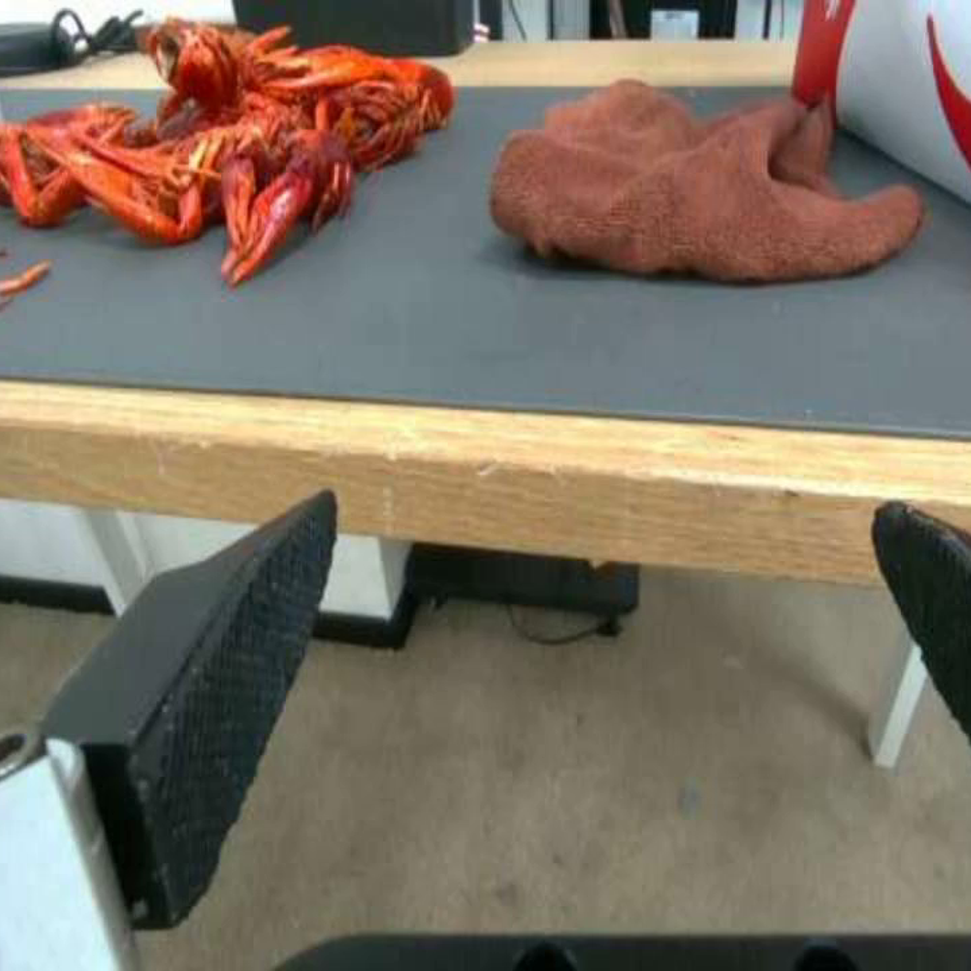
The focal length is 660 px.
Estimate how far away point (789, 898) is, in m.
0.903
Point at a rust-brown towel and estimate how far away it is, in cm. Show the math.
Location: (692, 188)
Edge pixels: (495, 162), (923, 209)
Apparent size = √((923 - 495)² + (209 - 162)²) = 431 px
Actual size ≈ 17.7 cm
Distance = focal length · actual size / apparent size = 660 · 17.7 / 431 = 27.1 cm
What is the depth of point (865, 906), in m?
0.894
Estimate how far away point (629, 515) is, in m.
0.175
